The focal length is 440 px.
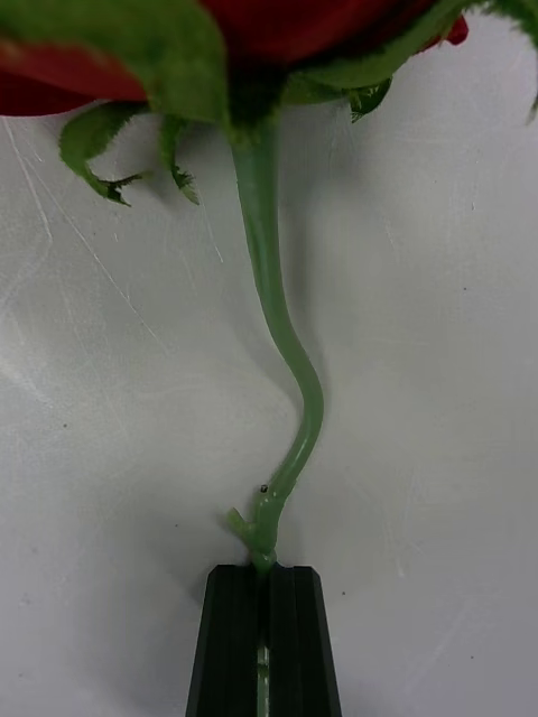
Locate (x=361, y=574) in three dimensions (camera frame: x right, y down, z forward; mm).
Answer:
(23, 52, 105)

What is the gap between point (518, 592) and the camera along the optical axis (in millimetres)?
112

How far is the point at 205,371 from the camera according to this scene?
93 millimetres

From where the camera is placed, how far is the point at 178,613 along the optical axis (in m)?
0.10

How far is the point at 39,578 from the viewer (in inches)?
3.76

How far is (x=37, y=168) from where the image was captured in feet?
0.27

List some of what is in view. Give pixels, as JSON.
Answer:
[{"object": "red flower", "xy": [270, 35]}]

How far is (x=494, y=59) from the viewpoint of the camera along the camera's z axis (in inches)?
3.53

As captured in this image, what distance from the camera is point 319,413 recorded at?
3.80 inches

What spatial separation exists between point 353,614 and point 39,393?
89mm

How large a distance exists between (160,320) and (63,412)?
0.03m

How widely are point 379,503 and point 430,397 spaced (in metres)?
0.03

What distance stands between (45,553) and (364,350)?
3.25 inches

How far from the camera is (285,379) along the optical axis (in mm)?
95

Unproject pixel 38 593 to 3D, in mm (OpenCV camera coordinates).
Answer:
(-50, 52, 96)
